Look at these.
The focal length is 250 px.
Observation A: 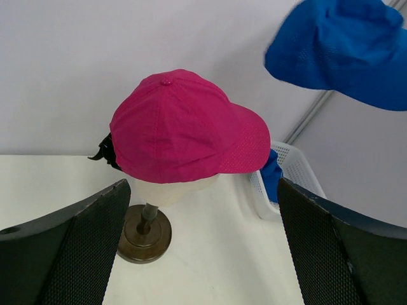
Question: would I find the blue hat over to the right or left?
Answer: Right.

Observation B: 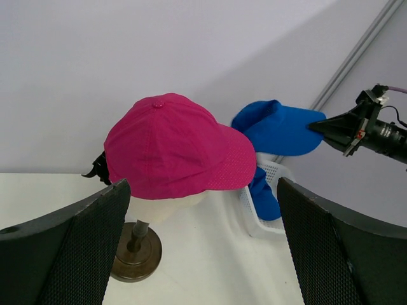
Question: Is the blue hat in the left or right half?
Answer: Right.

